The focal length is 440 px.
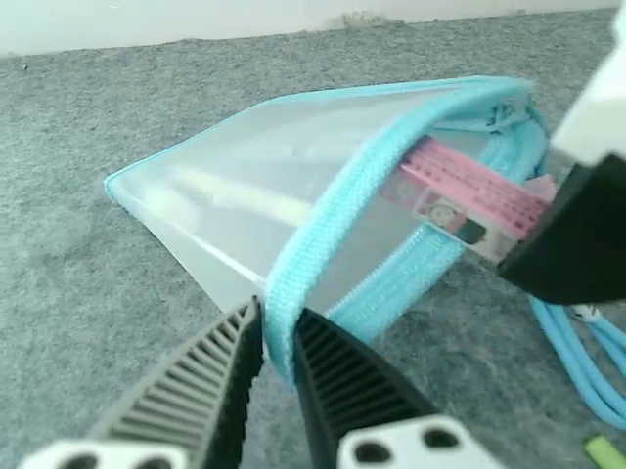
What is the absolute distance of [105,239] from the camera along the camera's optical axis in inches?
10.09

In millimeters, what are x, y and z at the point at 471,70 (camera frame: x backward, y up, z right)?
(-352, 131, 127)

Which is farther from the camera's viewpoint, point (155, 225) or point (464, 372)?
point (155, 225)

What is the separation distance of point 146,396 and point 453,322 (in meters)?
0.16

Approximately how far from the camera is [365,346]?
0.11 meters

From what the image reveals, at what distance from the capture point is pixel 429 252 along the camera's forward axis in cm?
13.1

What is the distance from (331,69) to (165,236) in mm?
212

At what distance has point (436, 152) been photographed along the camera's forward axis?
4.88 inches

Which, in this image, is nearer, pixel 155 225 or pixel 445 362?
pixel 445 362

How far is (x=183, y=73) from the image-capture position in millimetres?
373

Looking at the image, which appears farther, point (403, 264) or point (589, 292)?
point (403, 264)

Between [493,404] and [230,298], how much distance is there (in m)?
0.12

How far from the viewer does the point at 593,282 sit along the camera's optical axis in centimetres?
9.8

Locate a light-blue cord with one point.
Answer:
(564, 339)

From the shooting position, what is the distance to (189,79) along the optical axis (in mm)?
367

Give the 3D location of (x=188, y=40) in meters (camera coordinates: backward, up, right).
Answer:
(-0.412, 0.182, -0.115)

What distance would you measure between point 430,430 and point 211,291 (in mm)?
161

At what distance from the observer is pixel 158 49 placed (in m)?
0.40
